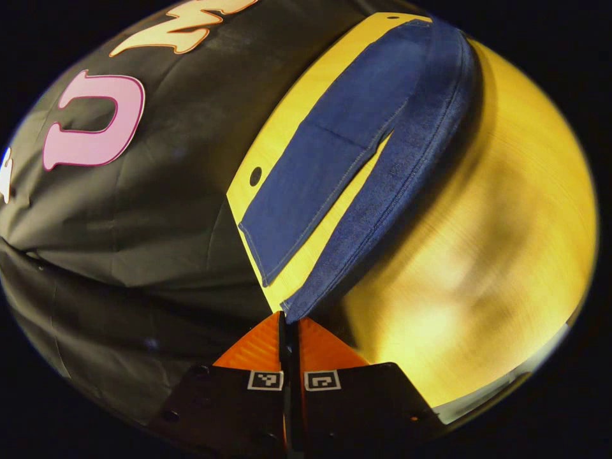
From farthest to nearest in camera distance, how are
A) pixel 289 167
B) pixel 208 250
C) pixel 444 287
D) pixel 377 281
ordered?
pixel 208 250 > pixel 289 167 > pixel 377 281 > pixel 444 287

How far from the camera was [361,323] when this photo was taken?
14.3 centimetres

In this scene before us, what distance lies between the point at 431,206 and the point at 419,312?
8.1cm

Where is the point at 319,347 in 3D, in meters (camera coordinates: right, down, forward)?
(0.008, 0.070, 0.091)

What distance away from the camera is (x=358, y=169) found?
17.3 centimetres

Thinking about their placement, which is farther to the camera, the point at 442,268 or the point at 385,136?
the point at 385,136

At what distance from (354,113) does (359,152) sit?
0.061m

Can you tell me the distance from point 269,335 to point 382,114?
0.218m

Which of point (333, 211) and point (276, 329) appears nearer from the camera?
point (276, 329)

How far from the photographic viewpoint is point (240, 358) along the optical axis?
2.99 inches

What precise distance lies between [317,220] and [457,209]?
130 mm

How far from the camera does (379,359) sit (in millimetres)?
121

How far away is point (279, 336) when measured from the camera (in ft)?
0.333

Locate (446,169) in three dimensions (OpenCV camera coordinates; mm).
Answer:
(98, -47, 111)

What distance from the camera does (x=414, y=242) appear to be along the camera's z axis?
0.126m

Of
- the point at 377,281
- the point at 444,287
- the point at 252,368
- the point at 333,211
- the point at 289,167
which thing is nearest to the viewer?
the point at 252,368

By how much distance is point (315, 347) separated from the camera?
0.297 ft

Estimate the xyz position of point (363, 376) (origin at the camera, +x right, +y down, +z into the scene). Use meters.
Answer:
(0.024, 0.066, 0.059)

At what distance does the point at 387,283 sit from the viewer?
0.136m

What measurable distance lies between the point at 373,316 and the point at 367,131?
7.19 inches

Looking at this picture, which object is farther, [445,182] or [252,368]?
[445,182]

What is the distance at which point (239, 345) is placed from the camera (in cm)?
8.8

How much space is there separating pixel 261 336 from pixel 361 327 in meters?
0.084
